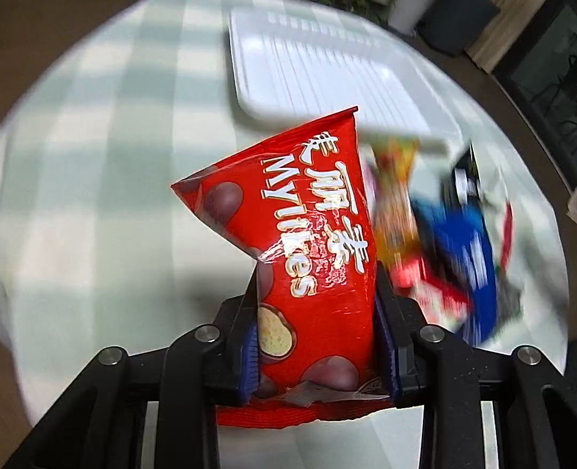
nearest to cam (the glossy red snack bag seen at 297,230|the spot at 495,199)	The glossy red snack bag seen at 297,230
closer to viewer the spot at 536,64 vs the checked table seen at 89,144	The checked table seen at 89,144
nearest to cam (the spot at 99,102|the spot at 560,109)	The spot at 99,102
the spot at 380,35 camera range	19.6 inches
